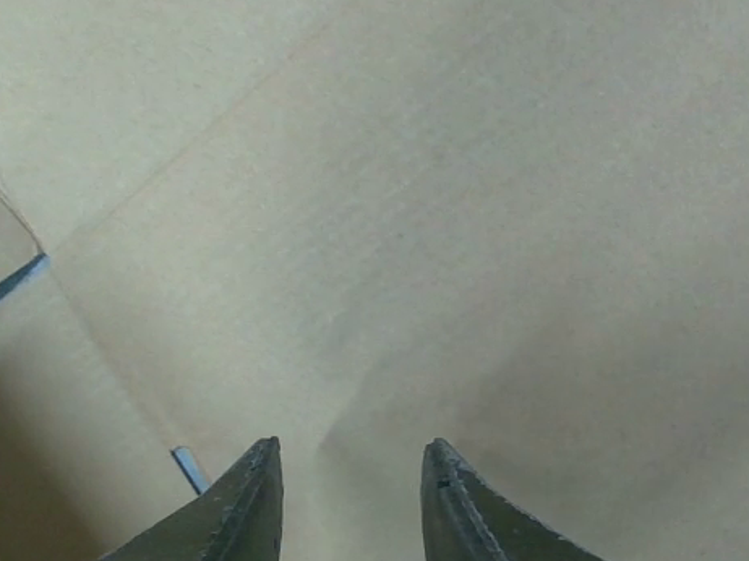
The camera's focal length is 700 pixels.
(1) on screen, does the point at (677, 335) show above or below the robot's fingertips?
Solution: above
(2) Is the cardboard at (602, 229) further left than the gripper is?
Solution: no
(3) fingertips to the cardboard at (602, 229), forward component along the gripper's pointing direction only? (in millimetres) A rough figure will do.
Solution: about 41 mm
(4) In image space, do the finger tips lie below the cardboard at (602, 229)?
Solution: yes
